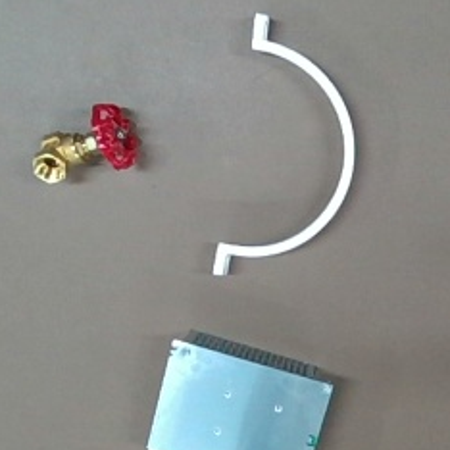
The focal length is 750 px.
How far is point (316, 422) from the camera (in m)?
0.589
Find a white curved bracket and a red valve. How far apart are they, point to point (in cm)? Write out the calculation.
White curved bracket: pixel (227, 250), depth ~ 57.6 cm
Red valve: pixel (112, 125), depth ~ 55.0 cm
Offset in the image plane ~ 12.3 cm
Depth offset = 57.6 - 55.0 = 2.6 cm
Distance = sqrt(offset in the image plane**2 + depth offset**2) = sqrt(12.3**2 + 2.6**2) = 12.6 cm
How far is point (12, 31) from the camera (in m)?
0.573
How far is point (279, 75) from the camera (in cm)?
57.0
